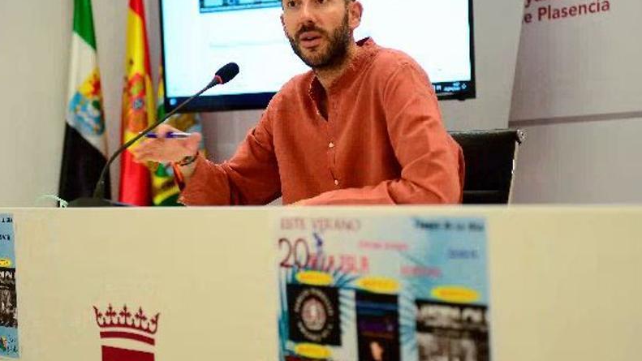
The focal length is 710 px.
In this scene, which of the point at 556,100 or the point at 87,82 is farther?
the point at 87,82

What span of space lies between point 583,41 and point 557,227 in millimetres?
2072

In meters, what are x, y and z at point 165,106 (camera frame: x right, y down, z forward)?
(-0.59, -0.28, 2.71)

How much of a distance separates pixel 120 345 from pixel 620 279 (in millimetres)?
426

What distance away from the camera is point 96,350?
25.8 inches

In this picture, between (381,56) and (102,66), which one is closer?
(381,56)

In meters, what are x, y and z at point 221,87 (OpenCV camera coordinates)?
(-0.36, -0.34, 2.59)

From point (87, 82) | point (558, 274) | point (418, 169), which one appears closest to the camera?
point (558, 274)

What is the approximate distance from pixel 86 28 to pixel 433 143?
208 centimetres

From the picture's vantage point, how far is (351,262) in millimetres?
502

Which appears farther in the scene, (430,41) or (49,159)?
(49,159)

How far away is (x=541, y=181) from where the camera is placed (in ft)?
7.84

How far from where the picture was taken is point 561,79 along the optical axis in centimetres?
234

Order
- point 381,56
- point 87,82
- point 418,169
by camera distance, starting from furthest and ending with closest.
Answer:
point 87,82 → point 381,56 → point 418,169

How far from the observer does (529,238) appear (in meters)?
0.44

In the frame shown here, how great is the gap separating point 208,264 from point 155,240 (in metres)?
0.06

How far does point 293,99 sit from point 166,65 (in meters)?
1.13

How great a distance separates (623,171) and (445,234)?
2.03 m

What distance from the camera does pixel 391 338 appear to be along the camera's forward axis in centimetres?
49

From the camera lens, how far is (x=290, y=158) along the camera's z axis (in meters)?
1.66

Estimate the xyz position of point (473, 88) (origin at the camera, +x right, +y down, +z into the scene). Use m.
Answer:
(0.48, -0.29, 2.25)

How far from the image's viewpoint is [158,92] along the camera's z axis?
2.82m

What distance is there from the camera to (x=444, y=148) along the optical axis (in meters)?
1.33
